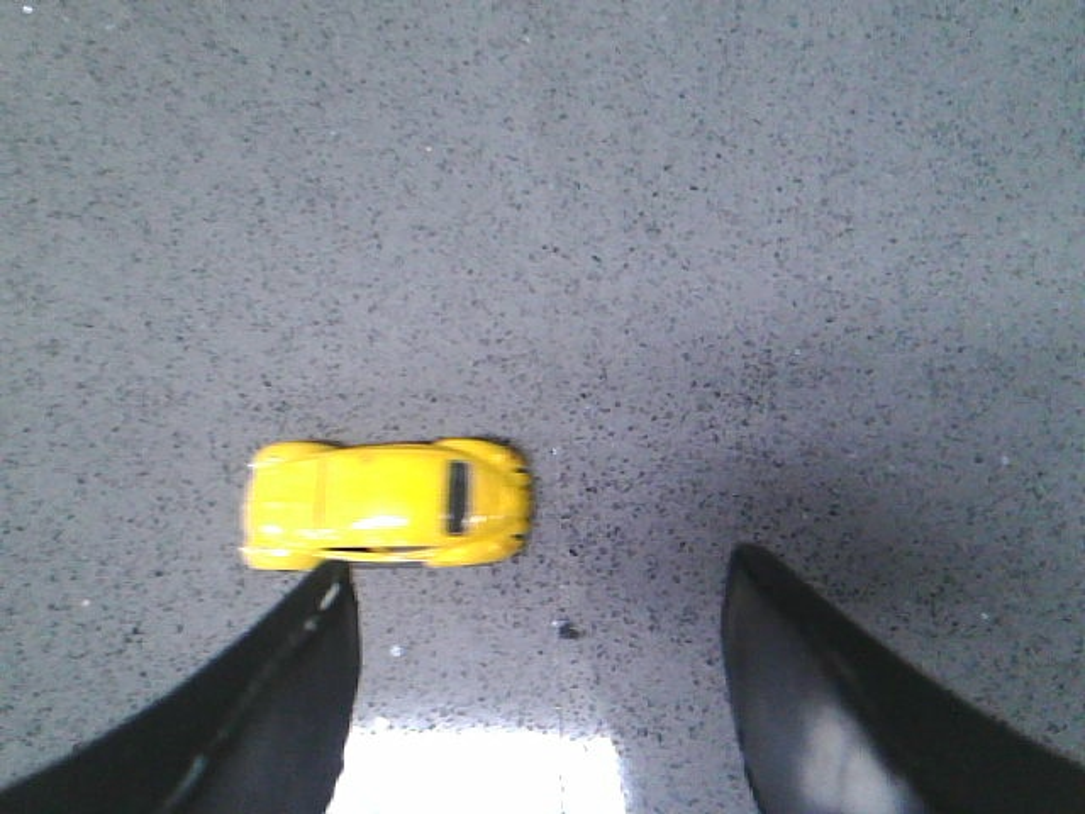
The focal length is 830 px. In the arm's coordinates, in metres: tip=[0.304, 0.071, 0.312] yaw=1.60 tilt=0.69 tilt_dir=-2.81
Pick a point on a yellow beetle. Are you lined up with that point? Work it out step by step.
Yellow beetle: at (446, 501)
Spot straight below the gripper: (679, 626)
Error right in the picture: about -0.074 m
Error up in the picture: about 0.044 m
Picture right, in the arm's axes = (cos(yaw), sin(yaw)) = (cos(1.60), sin(1.60)) = (-0.029, 1.000)
Picture up, in the arm's axes = (-sin(yaw), cos(yaw)) = (-1.000, -0.029)
Move = error right * picture right + error up * picture up = -0.074 * (-0.029, 1.000) + 0.044 * (-1.000, -0.029) = (-0.042, -0.075) m
Goal = tip + move = (0.304, 0.071) + (-0.042, -0.075) = (0.262, -0.004) m
Distance to move = sqrt((-0.042)^2 + (-0.075)^2) = 0.086 m
Lined up (within 0.02 m)? 0.086 >= 0.02, so no
